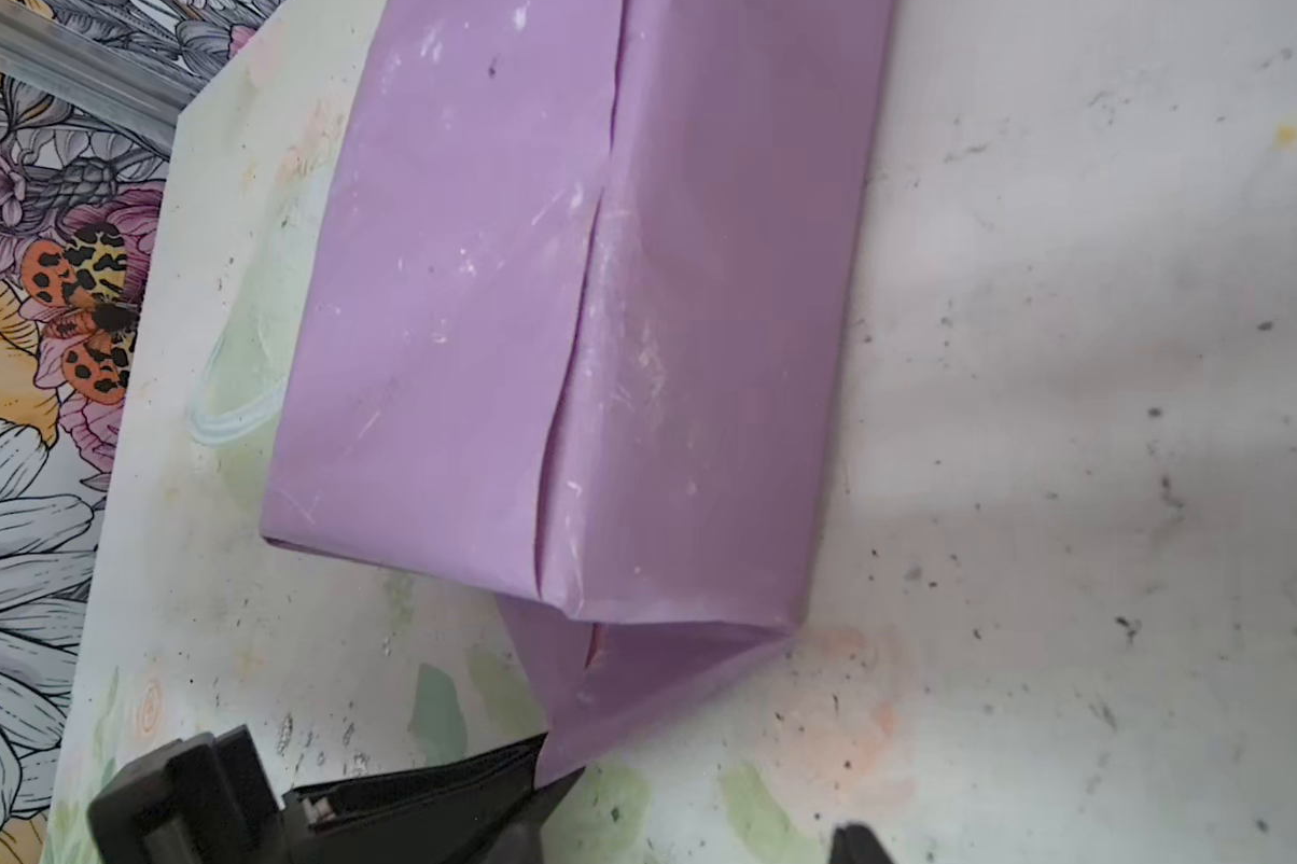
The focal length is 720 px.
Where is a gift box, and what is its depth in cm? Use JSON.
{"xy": [556, 421], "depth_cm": 13.3}
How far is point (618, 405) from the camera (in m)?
0.133
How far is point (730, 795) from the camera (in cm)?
19.0
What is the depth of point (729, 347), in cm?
15.3
